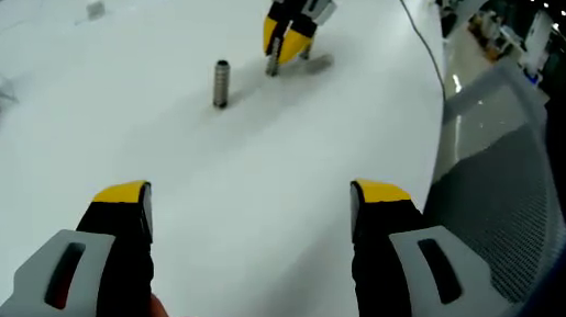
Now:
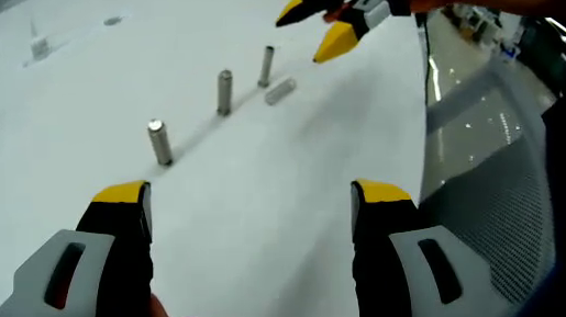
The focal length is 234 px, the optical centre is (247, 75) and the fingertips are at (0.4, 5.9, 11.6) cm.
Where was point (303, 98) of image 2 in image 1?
[319, 88]
